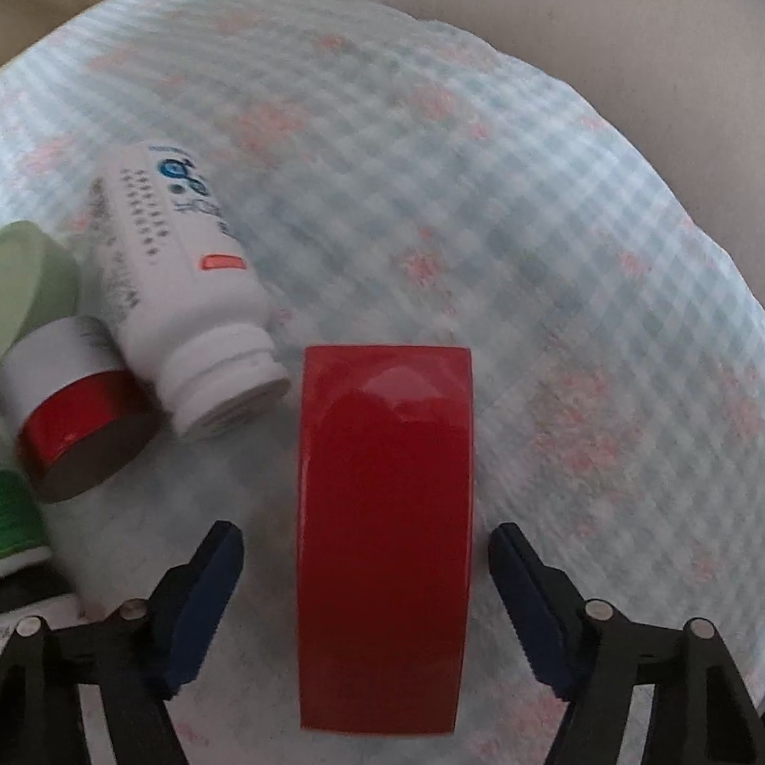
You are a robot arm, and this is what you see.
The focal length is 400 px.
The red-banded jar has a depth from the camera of 7.7 centimeters.
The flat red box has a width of 3.9 centimeters.
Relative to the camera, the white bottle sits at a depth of 8.5 centimeters.
